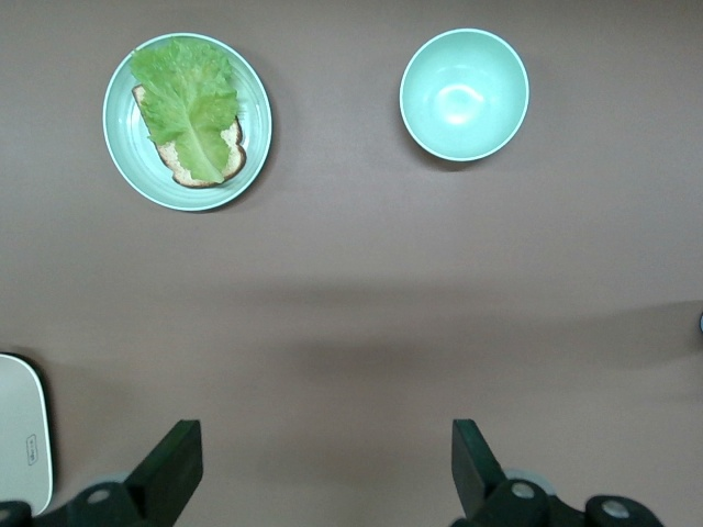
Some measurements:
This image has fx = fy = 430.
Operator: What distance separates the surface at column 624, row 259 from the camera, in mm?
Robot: Depth: 520 millimeters.
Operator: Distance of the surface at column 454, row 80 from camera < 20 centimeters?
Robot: no
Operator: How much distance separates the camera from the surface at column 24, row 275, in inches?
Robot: About 21.8 inches from the camera.
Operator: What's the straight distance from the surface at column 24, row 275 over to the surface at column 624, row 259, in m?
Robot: They're about 0.766 meters apart.
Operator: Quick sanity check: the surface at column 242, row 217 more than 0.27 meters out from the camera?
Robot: yes
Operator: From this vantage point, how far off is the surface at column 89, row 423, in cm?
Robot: Looks like 58.2 centimeters.
